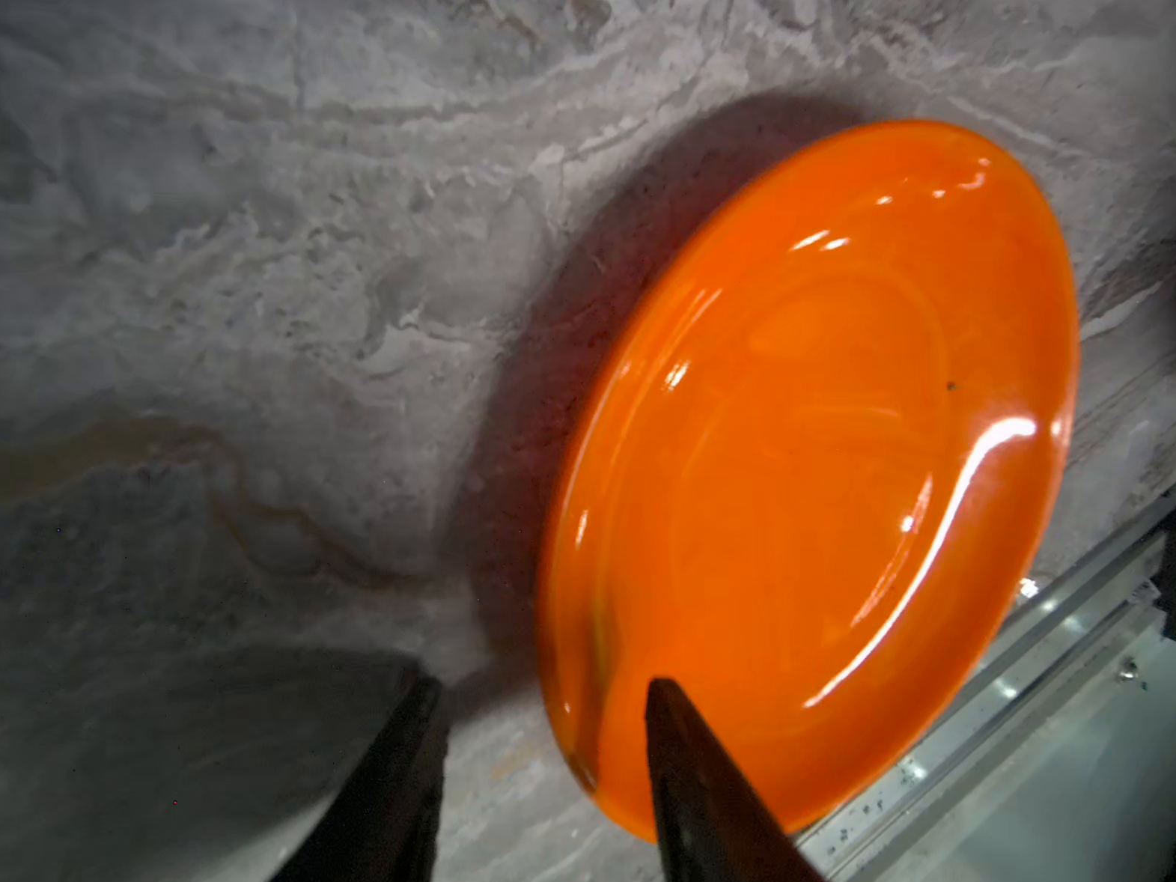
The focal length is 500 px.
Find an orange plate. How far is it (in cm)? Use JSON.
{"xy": [808, 488], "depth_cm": 11.7}
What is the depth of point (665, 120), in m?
0.088
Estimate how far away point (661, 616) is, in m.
0.107
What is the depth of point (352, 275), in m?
0.076
